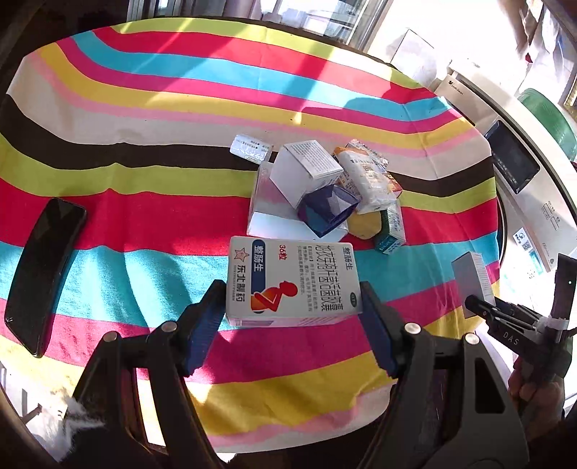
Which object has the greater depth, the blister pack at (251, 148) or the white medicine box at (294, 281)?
The blister pack.
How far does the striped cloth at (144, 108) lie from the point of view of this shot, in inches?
9.8 in.
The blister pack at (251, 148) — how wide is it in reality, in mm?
27 mm.
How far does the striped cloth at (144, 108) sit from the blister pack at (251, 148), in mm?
198 mm.
